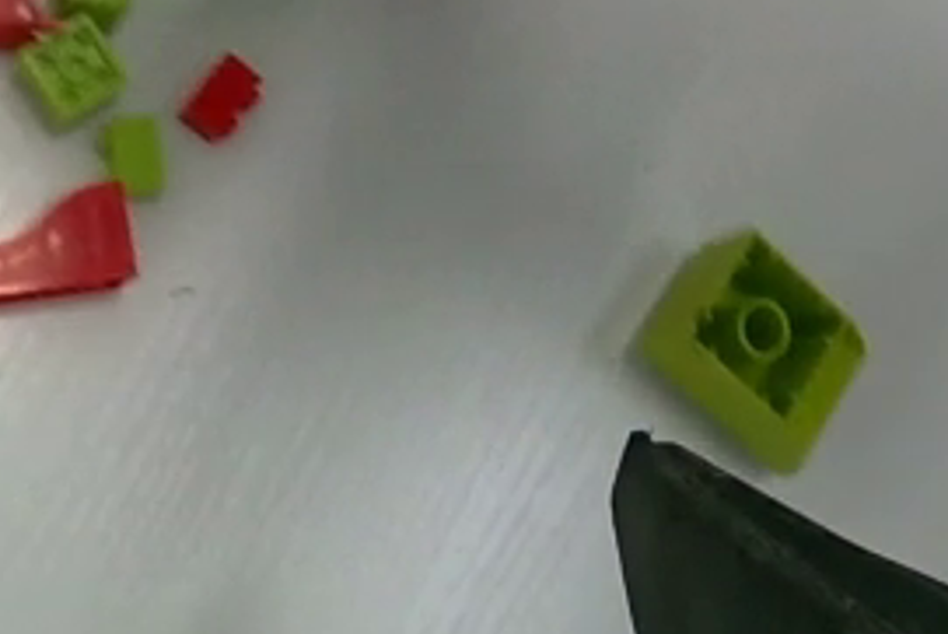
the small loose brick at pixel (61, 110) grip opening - 0.019 metres.
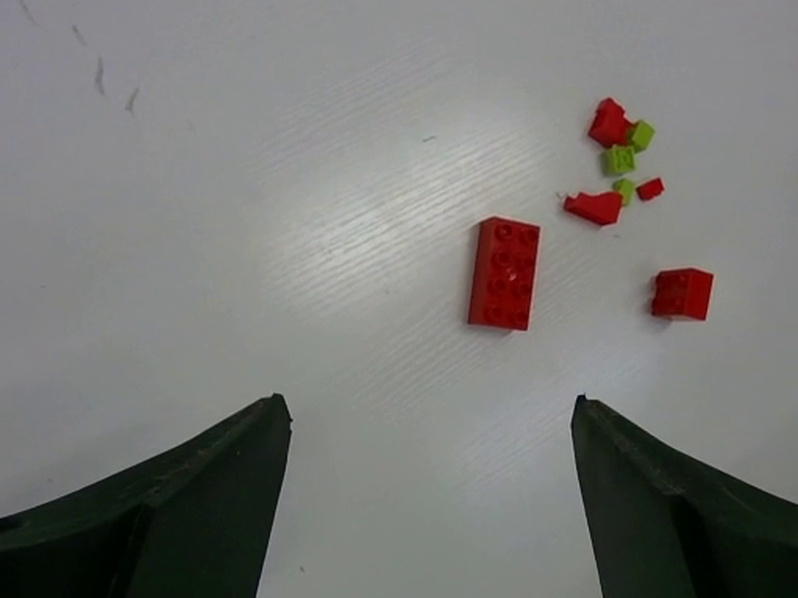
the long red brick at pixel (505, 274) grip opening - 0.036 metres.
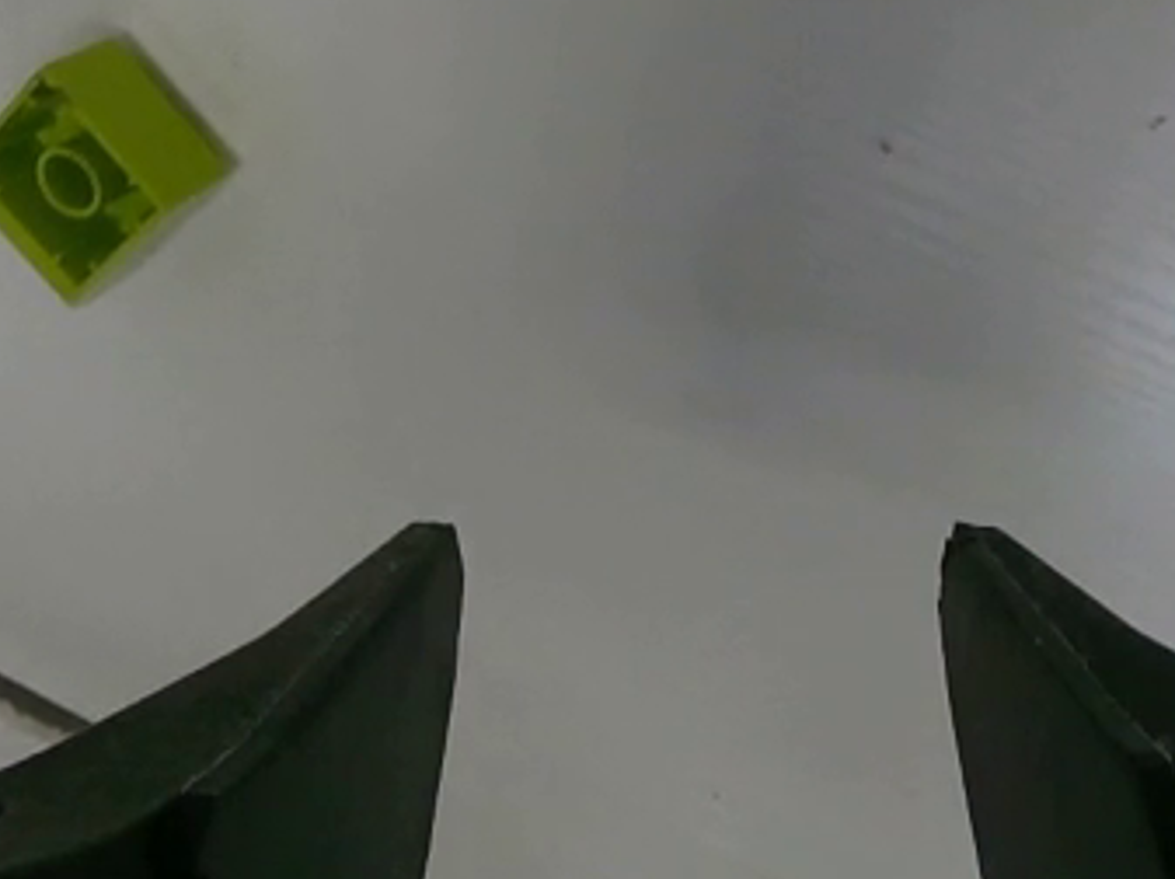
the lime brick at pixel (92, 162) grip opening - 0.042 metres.
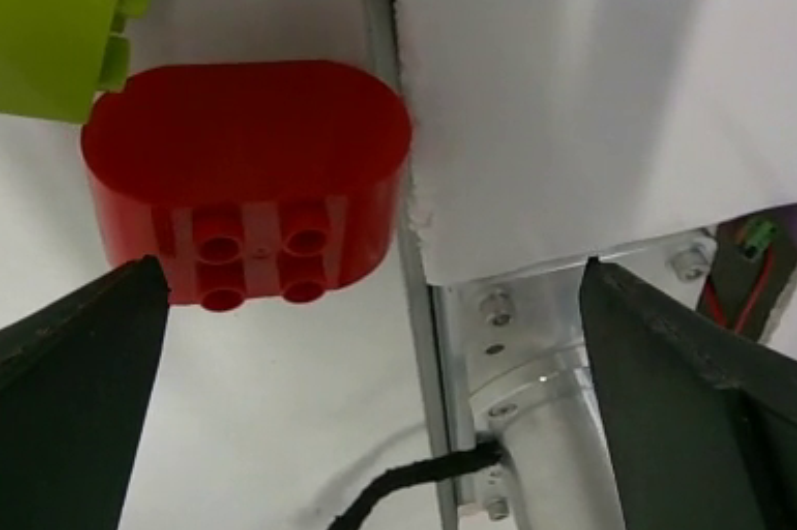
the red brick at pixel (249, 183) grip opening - 0.056 metres.
